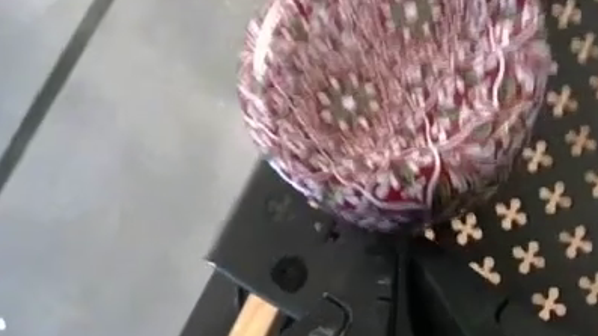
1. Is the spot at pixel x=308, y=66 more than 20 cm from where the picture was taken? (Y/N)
N
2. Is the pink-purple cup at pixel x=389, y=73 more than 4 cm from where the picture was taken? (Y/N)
Y
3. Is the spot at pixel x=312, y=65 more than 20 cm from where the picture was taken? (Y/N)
N
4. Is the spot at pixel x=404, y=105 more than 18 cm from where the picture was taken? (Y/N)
N
